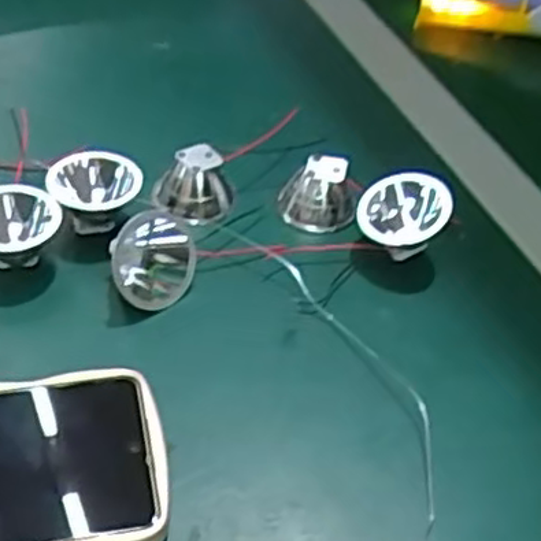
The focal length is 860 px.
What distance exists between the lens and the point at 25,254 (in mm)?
405

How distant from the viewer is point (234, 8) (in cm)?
57.0

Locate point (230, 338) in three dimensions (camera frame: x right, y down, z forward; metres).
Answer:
(-0.018, 0.032, 0.393)

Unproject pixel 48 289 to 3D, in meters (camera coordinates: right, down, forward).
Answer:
(-0.103, 0.009, 0.404)

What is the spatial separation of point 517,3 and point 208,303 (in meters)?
0.344

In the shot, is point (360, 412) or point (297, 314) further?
point (297, 314)

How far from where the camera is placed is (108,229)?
43.4 centimetres

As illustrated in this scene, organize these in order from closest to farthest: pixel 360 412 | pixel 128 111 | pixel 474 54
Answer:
pixel 360 412, pixel 128 111, pixel 474 54

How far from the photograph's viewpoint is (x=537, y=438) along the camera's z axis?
36.0 cm

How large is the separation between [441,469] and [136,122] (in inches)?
11.79

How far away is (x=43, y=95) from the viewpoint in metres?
0.528

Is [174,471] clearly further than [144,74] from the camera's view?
No

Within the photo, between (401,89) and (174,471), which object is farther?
(401,89)

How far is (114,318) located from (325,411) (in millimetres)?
106

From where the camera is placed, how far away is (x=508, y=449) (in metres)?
0.355

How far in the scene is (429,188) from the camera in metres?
0.424

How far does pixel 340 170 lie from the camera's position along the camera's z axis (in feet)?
1.449

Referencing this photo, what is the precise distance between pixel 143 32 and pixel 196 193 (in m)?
0.169

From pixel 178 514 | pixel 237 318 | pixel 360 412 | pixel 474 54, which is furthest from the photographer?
pixel 474 54

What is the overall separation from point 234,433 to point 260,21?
305 mm

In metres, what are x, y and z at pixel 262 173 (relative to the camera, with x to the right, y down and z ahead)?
(-0.004, -0.051, 0.464)

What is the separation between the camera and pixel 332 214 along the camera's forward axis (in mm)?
452

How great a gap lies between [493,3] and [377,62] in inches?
3.57
